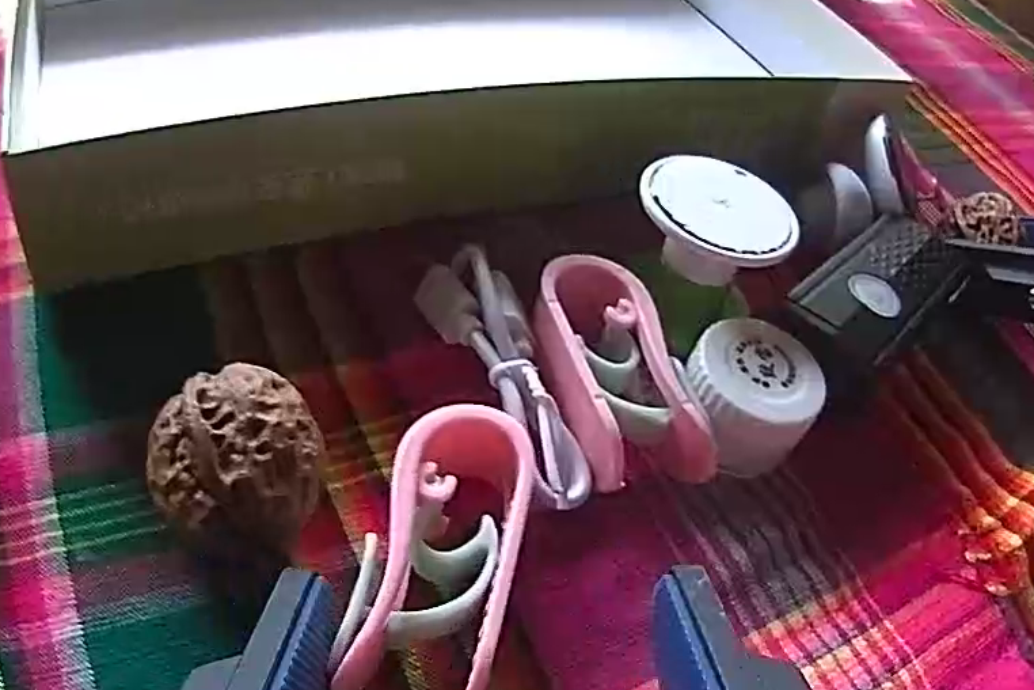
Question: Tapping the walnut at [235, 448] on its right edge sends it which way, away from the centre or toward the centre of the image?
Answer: away from the centre

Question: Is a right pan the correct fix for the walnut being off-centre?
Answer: no

